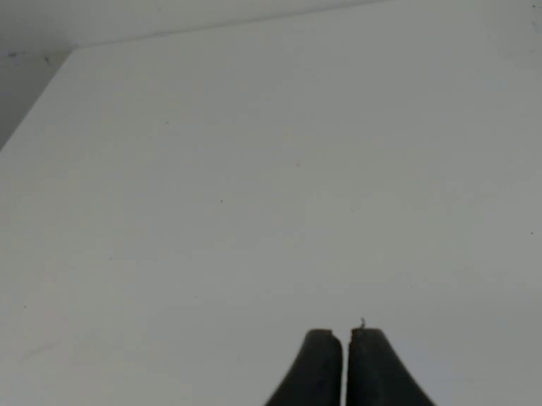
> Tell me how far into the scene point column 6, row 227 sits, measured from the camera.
About 0.403 m
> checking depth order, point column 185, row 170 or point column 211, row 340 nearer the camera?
Point column 211, row 340
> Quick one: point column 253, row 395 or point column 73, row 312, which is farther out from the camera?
Point column 73, row 312
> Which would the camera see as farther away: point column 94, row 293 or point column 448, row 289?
Point column 94, row 293
